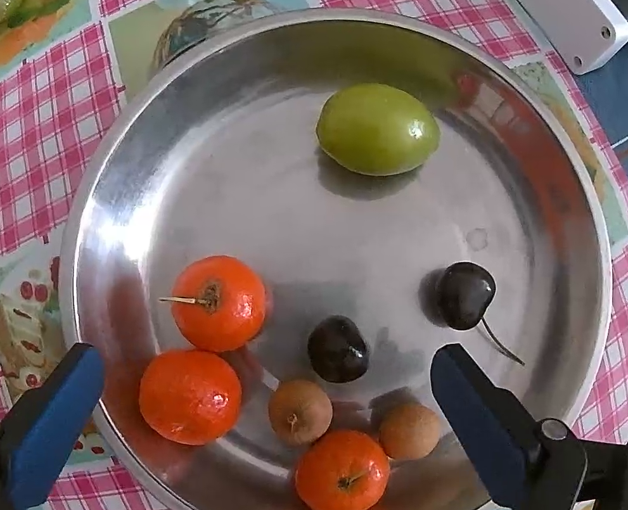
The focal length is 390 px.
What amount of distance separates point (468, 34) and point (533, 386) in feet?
0.625

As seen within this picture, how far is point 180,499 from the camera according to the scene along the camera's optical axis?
0.407 ft

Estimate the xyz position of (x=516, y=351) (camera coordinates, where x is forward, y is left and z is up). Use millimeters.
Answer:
(162, -96, -46)

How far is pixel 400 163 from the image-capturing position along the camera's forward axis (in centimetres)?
15.3

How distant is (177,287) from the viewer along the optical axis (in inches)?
5.60

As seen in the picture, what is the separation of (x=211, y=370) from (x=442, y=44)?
17.0 centimetres

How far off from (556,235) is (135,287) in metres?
0.195

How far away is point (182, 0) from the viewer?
0.187m

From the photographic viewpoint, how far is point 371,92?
0.145m

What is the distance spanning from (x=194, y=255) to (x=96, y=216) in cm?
4.7

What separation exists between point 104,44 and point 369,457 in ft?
0.839

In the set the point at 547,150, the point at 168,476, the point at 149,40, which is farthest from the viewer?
the point at 149,40

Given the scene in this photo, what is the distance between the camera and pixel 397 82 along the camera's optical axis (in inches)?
6.81

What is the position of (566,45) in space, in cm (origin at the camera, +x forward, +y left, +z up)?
(18.1, -16.5, 12.6)

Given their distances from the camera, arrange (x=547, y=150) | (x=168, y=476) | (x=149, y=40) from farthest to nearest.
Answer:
1. (x=149, y=40)
2. (x=547, y=150)
3. (x=168, y=476)

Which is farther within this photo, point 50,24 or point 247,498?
point 50,24

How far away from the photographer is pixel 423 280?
0.558 feet

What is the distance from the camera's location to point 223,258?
0.148 meters

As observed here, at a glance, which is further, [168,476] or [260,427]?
[260,427]

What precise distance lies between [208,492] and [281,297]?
90mm

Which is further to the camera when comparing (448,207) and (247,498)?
(448,207)

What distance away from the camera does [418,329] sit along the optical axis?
0.548ft

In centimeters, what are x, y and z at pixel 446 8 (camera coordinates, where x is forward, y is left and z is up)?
(19.1, -8.5, 14.5)
